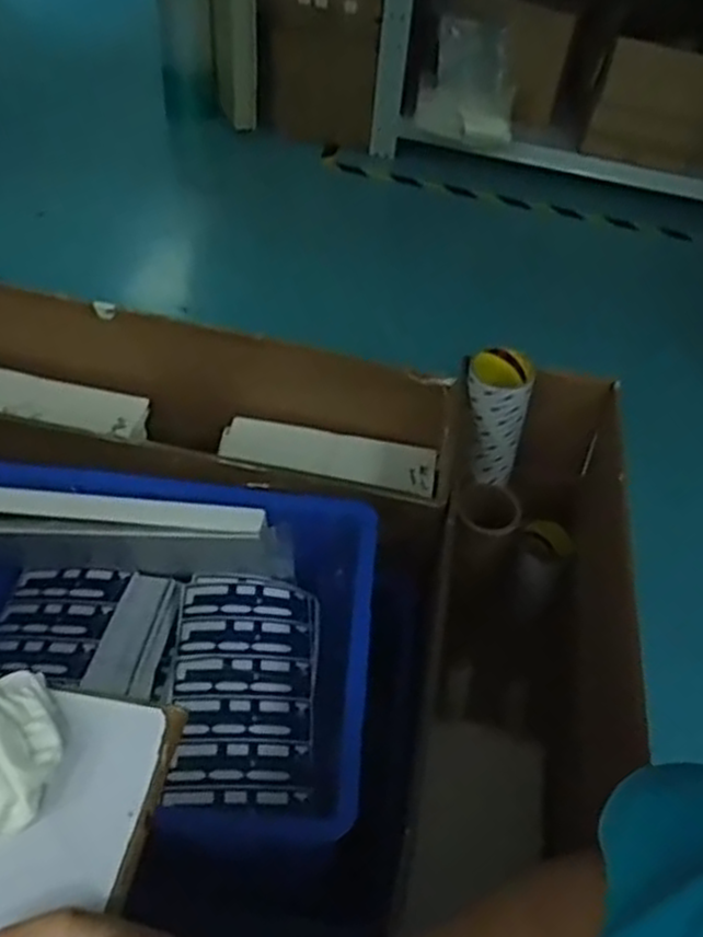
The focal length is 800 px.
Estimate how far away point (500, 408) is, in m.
1.115
